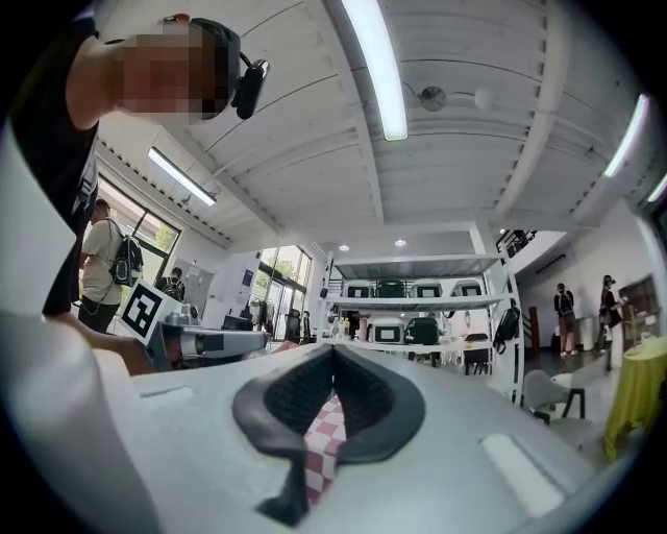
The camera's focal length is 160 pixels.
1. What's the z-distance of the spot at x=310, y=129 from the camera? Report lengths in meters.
Roughly 1.223 m.
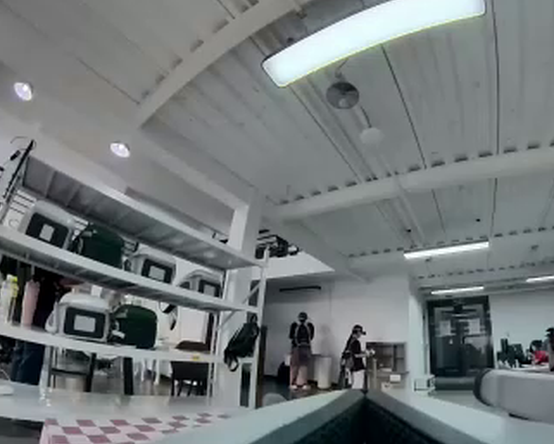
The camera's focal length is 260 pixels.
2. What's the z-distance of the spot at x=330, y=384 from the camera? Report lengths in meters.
Roughly 4.913 m.
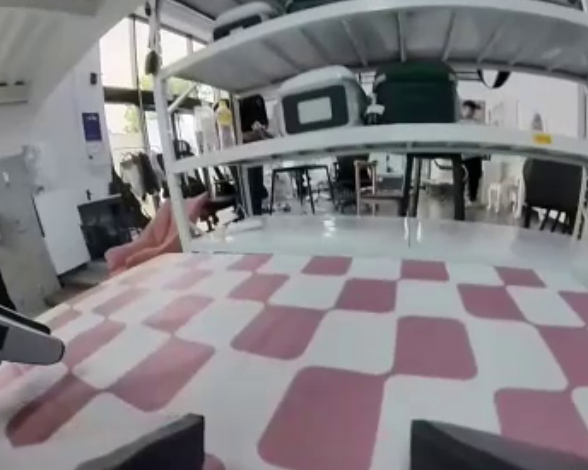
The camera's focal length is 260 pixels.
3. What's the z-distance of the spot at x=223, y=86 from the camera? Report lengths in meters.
Roughly 1.305 m.
